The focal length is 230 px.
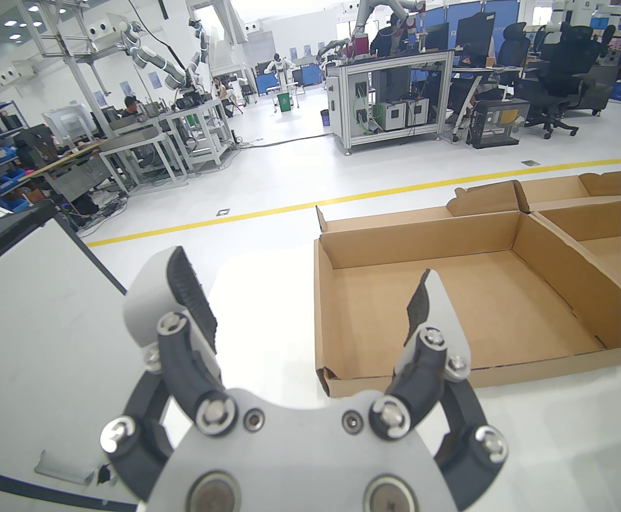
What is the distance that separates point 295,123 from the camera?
175.75 inches

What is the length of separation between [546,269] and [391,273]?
8.10 inches

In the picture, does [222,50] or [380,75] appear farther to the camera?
[222,50]

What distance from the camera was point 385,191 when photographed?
208.8cm

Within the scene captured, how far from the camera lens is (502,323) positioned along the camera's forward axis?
270 millimetres

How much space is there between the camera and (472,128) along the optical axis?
250.2cm

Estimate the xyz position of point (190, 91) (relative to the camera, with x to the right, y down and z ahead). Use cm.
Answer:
(-157.7, -235.2, 313.1)

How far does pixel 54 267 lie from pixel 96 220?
328.7 centimetres

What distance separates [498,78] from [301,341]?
3738 mm

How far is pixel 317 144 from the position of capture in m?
3.40

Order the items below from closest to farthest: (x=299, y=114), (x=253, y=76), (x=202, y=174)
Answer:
(x=202, y=174), (x=299, y=114), (x=253, y=76)

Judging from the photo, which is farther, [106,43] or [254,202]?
[106,43]

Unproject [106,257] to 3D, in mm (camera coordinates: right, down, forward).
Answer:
(-1819, -14, 2078)

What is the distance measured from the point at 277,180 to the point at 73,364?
2.54 metres

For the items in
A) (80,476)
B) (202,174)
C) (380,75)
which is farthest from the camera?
(202,174)

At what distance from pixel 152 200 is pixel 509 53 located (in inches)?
176.62

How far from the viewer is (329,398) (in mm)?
248

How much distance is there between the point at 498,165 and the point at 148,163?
4.56m

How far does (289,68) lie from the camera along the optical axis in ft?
17.76

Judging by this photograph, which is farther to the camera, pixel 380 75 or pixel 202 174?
pixel 202 174

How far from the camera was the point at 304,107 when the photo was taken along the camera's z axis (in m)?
5.24

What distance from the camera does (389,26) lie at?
2.41 meters

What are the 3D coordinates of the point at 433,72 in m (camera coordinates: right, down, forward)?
(1.637, -2.324, 2.731)
